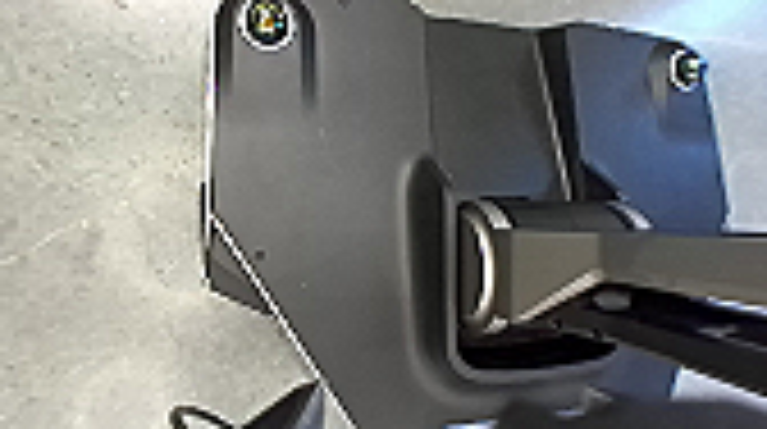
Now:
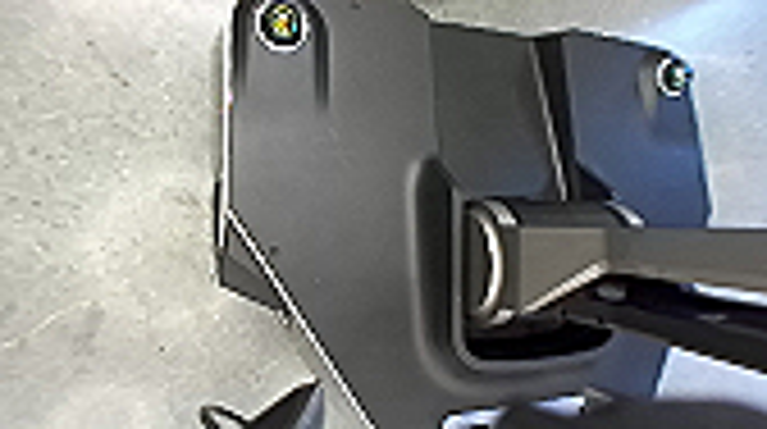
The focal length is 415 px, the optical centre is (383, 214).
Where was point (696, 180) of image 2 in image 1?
[711, 178]
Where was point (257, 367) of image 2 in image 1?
[257, 370]
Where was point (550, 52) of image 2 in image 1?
[554, 45]
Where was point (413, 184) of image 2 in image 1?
[404, 186]
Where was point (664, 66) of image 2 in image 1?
[677, 57]
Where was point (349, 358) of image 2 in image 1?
[336, 366]
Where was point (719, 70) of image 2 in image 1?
[740, 62]
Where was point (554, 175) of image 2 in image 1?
[559, 174]
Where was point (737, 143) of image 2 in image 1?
[759, 138]
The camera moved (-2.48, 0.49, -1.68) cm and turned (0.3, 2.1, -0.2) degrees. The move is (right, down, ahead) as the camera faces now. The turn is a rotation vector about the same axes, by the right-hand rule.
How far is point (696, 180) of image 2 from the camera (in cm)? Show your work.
Same point in image 1: (711, 178)
Lens distortion: small
Corrected for the turn = (711, 178) rotated by (-0.3, -2.1, 0.2) degrees = (687, 182)
Disparity in x = 687 - 696 = -9 px, too small to triangulate
Depth ~ 58.9 cm
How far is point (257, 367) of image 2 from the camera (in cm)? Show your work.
Same point in image 1: (257, 370)
Lens distortion: small
Corrected for the turn = (257, 370) rotated by (-0.3, -2.1, 0.2) degrees = (239, 374)
Disparity in x = 239 - 257 = -18 px
Pixels from centre = 239 - 383 = -144 px
Depth = (focal length * move right - pixels from centre * move ahead) / disparity = (415 * (-2.48) - (-144) * (-1.68)) / (-18) = (-1029.2 - 241.92) / (-18) = -1271.12 / (-18) = 70.6 cm
